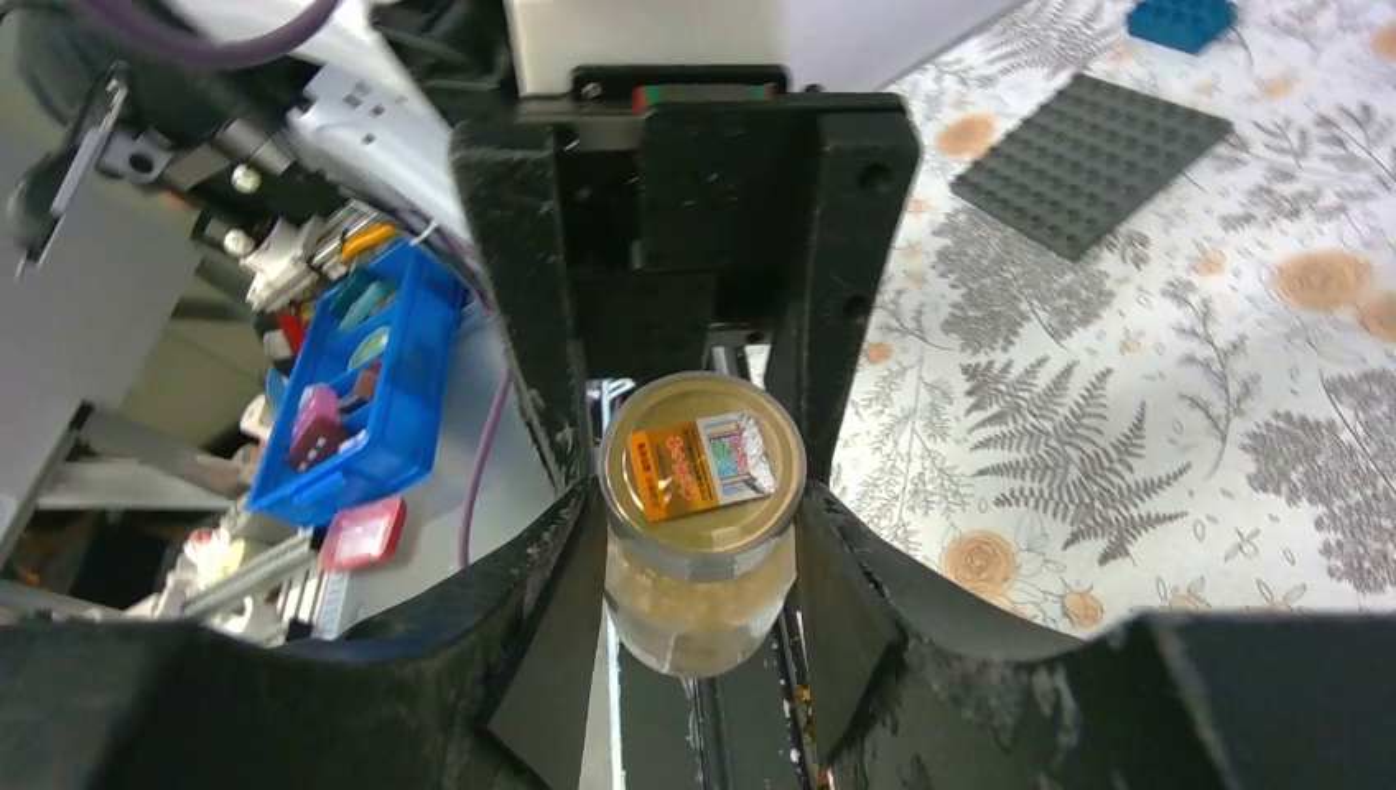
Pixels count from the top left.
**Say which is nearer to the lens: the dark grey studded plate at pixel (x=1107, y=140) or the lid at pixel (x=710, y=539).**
The lid is the nearer one.

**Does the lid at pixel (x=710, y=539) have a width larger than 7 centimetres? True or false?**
False

